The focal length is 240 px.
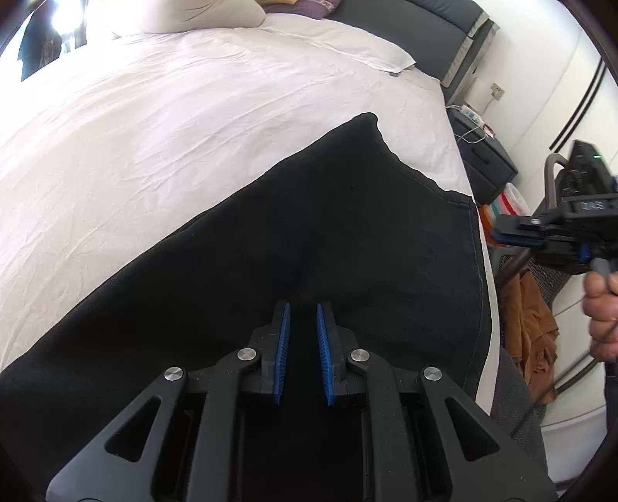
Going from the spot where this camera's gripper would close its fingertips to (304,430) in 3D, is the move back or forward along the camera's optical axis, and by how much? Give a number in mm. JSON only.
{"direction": "back", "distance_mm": 35}

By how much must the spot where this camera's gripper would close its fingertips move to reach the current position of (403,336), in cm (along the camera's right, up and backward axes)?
(6.2, -1.8, -0.3)

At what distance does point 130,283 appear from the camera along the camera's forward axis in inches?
3.90

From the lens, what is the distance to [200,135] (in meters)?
0.183

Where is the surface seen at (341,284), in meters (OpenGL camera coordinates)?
(0.023, -0.020, -0.141)

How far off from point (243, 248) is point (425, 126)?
0.454m

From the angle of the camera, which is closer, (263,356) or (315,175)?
(263,356)

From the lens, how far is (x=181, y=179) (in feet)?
0.514

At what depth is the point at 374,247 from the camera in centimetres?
15.8

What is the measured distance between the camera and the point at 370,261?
5.99 inches

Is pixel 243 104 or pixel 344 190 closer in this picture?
pixel 344 190

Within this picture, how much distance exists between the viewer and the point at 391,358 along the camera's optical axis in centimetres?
12.7

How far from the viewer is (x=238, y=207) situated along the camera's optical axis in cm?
13.2

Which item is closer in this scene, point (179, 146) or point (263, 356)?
point (263, 356)

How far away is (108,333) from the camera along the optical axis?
0.087m

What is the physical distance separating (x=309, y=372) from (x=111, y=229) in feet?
0.513

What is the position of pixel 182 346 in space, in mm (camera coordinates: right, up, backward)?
(-62, -49, -104)

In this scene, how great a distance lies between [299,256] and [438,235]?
0.126 meters

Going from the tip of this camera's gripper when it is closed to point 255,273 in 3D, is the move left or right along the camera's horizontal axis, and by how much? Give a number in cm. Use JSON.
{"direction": "left", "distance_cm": 2.6}

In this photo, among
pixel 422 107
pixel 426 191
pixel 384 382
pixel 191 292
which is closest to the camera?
pixel 384 382

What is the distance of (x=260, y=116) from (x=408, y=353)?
25.5 centimetres

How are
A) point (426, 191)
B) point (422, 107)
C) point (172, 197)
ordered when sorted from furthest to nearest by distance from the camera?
point (422, 107), point (426, 191), point (172, 197)

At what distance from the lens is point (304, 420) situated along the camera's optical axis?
0.325ft

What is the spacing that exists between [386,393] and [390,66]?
101.1cm

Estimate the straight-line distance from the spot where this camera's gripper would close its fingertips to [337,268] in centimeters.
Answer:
3.4

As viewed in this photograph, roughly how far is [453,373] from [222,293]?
16.1 cm

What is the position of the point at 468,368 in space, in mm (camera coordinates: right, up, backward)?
(122, -88, -130)
